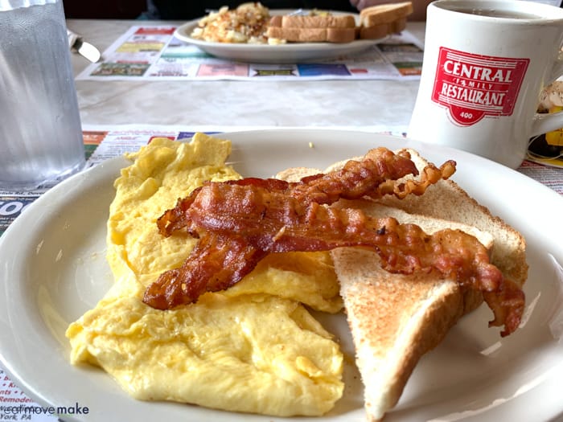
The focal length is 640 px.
How much is the width of the scrambled egg (millimetres)? Answer: 117 mm
How far is the scrambled egg from where the picture was taken (millimetres)? Answer: 305 mm
Please estimate the real-world length of the newspaper placemat at (204, 67), taking its longest visible dimension. I need it in millimetres. Answer: 355 mm
